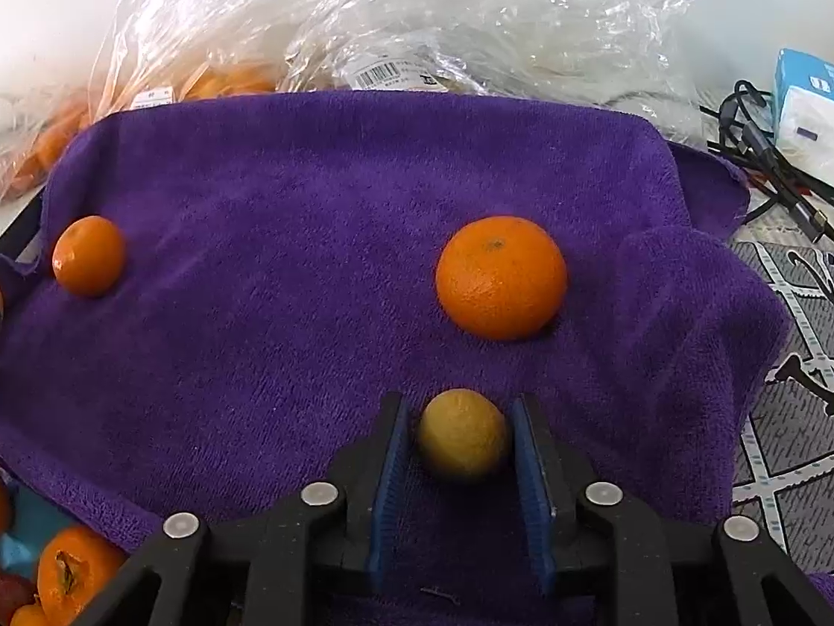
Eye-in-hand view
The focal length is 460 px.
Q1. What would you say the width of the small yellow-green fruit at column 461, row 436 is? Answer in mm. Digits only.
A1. 23

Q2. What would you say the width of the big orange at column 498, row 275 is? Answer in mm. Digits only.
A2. 41

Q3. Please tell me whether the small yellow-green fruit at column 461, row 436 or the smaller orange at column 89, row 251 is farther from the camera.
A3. smaller orange

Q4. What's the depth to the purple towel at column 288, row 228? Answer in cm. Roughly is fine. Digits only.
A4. 19

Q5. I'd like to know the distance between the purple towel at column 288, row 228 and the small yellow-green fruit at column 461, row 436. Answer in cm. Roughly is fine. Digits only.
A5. 13

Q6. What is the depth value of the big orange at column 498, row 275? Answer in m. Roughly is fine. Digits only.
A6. 0.13

